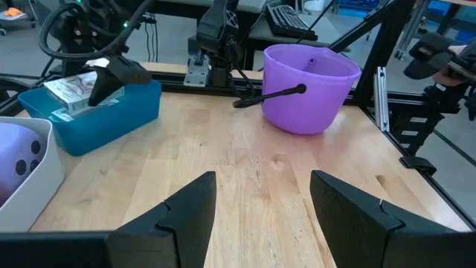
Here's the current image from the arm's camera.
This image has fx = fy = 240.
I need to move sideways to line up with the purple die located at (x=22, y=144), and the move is 25.2 cm left.
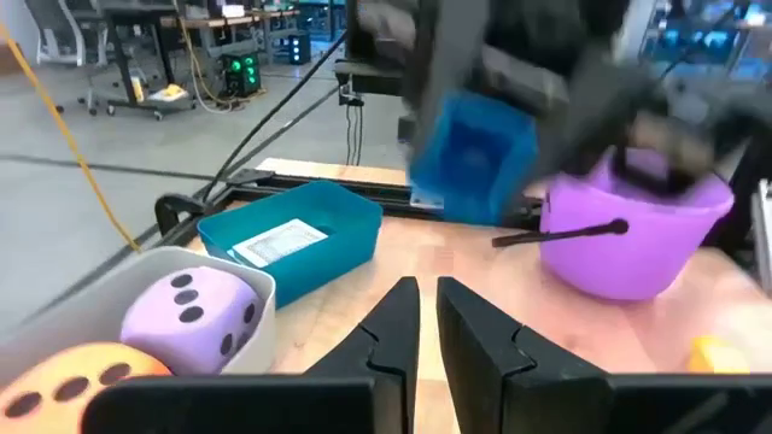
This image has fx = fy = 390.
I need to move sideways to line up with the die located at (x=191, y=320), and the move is 15.7 cm left.
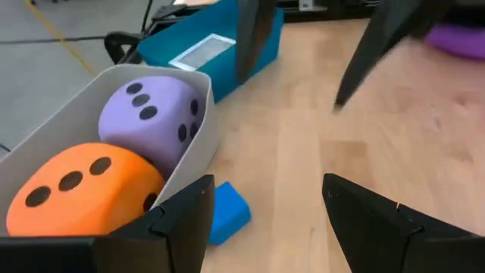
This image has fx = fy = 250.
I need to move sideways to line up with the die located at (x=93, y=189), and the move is 11.6 cm left.
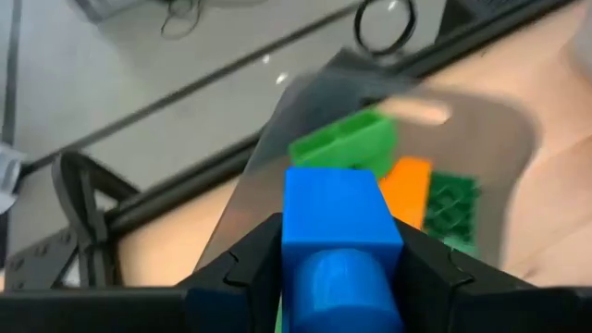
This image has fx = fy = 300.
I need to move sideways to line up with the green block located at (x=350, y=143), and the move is 2.0 cm right.
